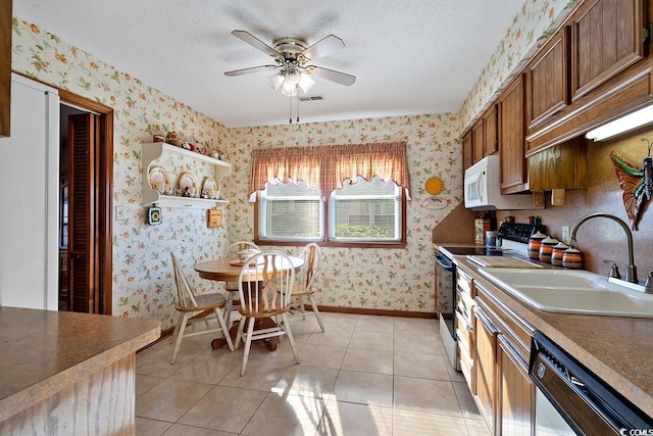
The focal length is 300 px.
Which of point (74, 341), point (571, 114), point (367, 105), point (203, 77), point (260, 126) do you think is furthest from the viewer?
point (260, 126)

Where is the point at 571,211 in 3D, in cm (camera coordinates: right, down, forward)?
(151, -4, 186)

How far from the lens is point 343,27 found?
1966 millimetres

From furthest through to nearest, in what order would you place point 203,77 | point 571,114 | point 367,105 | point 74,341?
point 367,105
point 203,77
point 571,114
point 74,341

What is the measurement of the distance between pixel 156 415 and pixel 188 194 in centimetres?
204

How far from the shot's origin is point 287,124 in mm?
3982

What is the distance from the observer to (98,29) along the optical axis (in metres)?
2.01

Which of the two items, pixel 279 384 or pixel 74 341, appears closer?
pixel 74 341

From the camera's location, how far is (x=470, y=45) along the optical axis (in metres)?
2.17

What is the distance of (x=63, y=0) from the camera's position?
68.6 inches

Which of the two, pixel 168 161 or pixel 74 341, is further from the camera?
pixel 168 161

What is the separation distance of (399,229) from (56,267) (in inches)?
125

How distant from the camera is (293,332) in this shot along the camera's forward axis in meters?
3.18

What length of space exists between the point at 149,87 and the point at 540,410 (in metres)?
3.60

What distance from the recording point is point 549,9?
147cm

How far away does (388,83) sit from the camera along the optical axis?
109 inches

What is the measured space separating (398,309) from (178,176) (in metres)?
2.96

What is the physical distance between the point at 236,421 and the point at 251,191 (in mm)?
2724

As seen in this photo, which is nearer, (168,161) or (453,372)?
(453,372)

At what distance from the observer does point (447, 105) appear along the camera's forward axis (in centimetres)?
335

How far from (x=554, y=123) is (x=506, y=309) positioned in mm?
939

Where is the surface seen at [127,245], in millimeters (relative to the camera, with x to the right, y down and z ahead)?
(-1743, 241, 2646)

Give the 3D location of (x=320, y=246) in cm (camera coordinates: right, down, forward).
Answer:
(-7, 37, 388)
